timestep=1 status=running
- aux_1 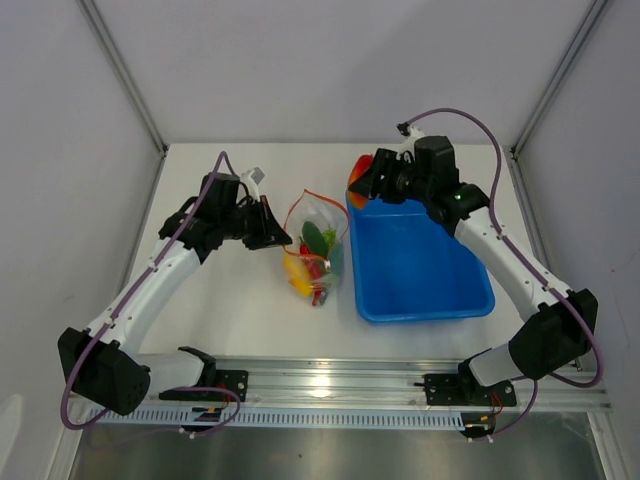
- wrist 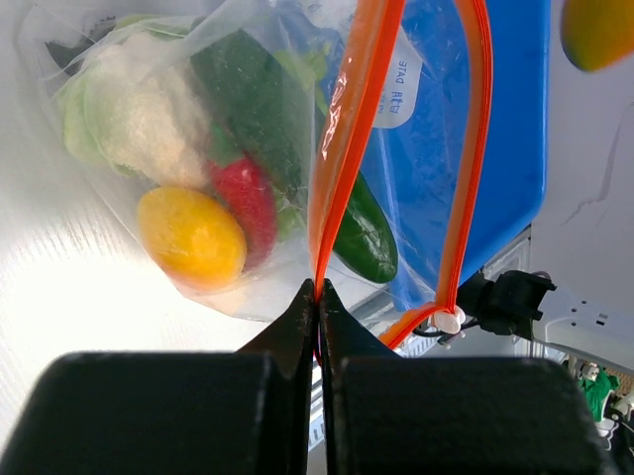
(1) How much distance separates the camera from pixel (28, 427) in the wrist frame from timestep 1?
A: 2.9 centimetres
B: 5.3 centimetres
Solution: A
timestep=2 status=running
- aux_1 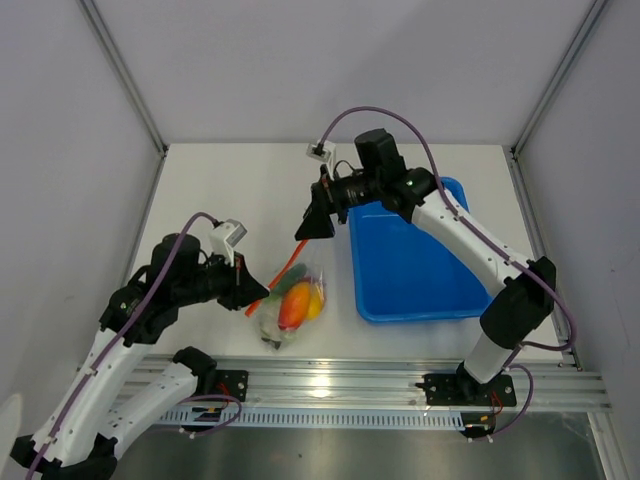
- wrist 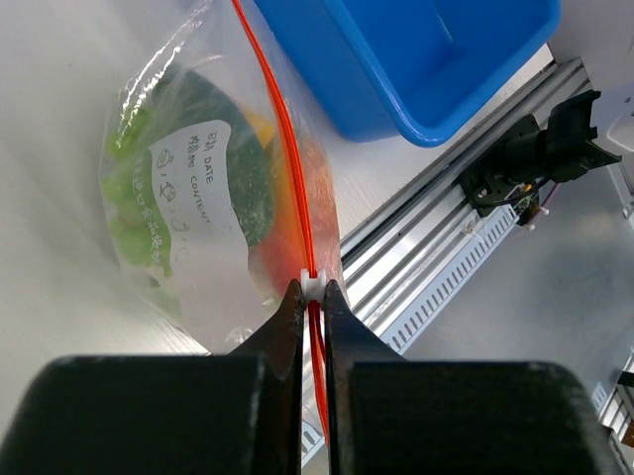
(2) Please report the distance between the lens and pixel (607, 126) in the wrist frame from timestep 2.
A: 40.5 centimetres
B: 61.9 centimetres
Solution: A
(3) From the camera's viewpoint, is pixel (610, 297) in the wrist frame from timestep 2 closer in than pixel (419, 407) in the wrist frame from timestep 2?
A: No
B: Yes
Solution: A
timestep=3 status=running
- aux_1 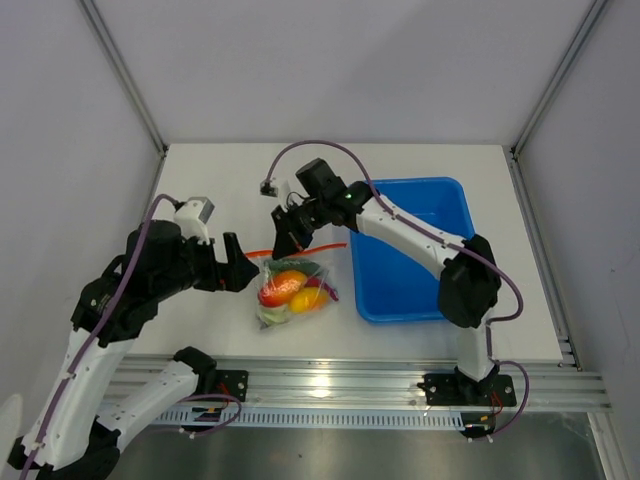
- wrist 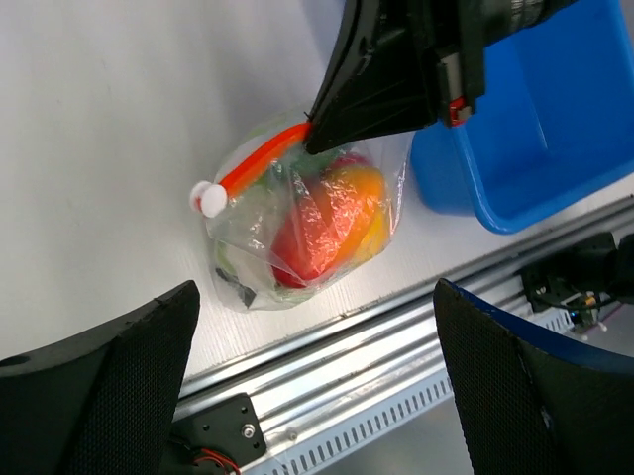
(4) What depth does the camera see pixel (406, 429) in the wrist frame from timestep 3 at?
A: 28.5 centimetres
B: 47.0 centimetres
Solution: B
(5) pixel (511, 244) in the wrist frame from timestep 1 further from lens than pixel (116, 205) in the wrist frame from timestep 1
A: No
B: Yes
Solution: B
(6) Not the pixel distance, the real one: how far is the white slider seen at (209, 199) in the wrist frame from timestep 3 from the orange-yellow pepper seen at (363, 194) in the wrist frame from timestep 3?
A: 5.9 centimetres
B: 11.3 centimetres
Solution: B
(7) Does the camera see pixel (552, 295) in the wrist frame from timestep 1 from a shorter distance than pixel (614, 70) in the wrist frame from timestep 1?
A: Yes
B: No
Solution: A
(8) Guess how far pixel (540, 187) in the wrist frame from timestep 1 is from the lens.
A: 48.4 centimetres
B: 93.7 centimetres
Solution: A
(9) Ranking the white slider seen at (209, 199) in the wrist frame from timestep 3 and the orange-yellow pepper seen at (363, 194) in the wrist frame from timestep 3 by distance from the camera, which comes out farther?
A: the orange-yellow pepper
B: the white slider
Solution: A
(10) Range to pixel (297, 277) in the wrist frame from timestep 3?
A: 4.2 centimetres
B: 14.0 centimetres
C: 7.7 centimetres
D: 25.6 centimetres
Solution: D
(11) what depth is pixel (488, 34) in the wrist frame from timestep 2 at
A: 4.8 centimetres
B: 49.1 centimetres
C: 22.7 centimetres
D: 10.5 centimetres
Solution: B
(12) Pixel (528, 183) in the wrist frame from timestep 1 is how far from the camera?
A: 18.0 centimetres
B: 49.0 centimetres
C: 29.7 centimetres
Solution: B
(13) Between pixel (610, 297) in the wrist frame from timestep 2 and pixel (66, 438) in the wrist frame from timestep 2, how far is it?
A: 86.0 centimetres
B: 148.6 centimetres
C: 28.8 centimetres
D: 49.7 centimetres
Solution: A
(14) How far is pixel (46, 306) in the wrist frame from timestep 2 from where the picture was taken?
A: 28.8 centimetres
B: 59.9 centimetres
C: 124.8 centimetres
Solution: A
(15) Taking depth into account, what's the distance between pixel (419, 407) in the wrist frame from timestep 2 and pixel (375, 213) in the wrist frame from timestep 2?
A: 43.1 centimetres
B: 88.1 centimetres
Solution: A
